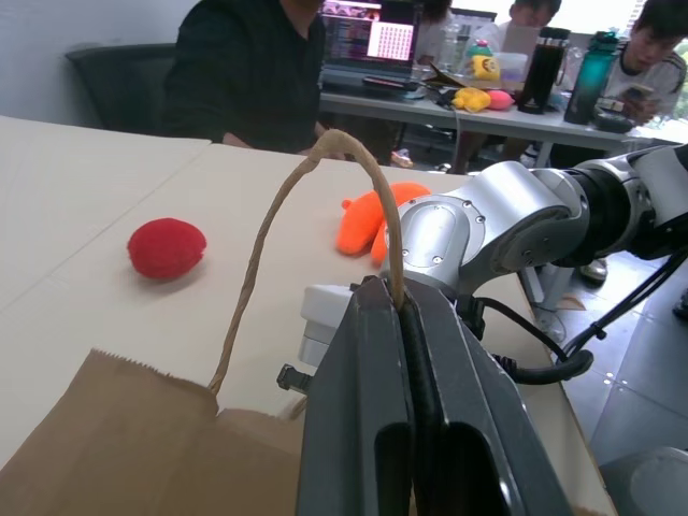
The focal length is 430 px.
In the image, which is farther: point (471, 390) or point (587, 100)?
point (587, 100)

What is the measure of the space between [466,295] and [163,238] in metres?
0.26

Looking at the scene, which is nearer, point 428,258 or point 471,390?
point 471,390

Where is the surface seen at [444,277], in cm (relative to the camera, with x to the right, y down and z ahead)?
(5.1, 0.9, 21.6)

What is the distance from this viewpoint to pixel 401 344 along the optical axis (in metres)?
0.07

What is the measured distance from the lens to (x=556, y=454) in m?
0.26

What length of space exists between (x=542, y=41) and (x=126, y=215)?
1.23m

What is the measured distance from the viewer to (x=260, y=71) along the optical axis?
0.89 meters

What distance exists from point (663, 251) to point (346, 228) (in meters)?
0.27

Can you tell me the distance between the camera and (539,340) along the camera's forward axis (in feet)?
1.09

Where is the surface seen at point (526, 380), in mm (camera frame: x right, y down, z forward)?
(123, 81, 287)

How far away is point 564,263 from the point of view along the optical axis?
0.28m

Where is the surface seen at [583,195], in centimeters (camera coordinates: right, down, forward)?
(14.2, -3.9, 25.2)

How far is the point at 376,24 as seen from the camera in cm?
130.4

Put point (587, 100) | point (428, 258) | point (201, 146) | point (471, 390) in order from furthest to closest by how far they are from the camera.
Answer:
point (587, 100) > point (201, 146) > point (428, 258) > point (471, 390)

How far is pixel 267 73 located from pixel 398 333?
0.94 m

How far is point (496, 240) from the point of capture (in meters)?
0.23

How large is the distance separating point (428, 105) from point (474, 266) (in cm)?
110.2

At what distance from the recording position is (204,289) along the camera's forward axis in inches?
14.17

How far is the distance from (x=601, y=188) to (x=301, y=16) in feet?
2.69

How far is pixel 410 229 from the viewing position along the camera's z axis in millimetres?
236

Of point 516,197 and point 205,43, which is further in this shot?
point 205,43

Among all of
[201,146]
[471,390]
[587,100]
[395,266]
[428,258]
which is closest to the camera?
[471,390]
